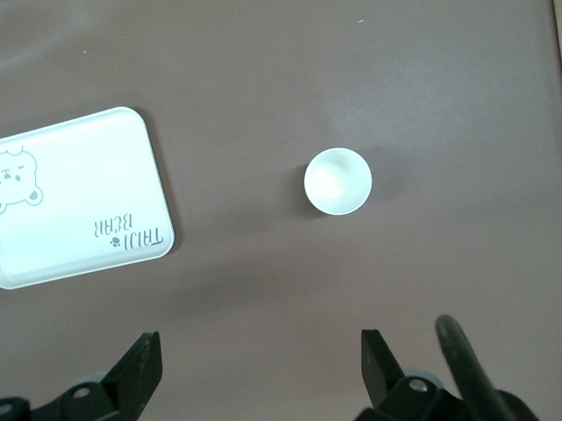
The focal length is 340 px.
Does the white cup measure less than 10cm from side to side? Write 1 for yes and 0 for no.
1
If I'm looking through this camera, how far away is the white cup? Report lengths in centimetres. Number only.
45.6
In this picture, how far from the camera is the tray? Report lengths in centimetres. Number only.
50.6
